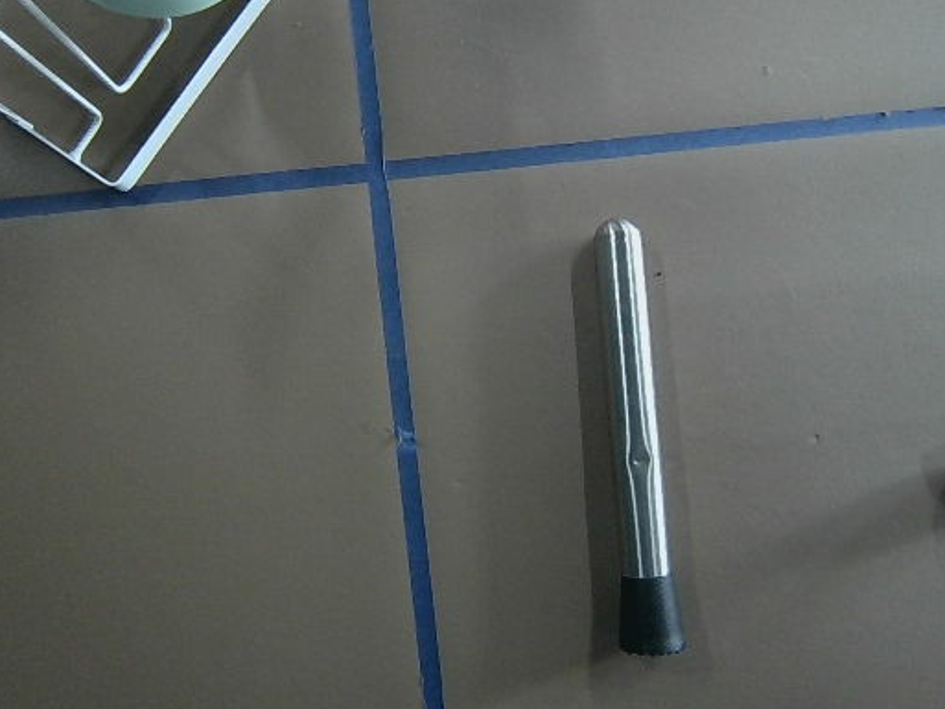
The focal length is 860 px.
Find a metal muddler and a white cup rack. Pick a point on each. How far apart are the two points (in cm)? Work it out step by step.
Metal muddler: pixel (653, 625), depth ≈ 40.2 cm
White cup rack: pixel (116, 85), depth ≈ 40.9 cm
Difference in the image plane ≈ 36.1 cm
Depth difference = 40.9 − 40.2 = 0.7 cm
Distance = √(difference in the image plane² + depth difference²) = √(36.1² + 0.7²) = 36.1 cm
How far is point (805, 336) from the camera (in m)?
0.44
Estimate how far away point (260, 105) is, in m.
0.43
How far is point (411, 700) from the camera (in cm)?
41.4
